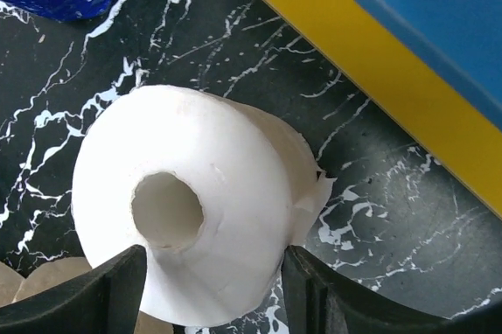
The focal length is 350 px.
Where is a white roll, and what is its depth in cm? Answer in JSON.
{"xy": [195, 177], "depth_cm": 14.2}
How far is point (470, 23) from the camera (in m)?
0.072
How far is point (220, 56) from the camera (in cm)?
23.3
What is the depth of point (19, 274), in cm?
33.8
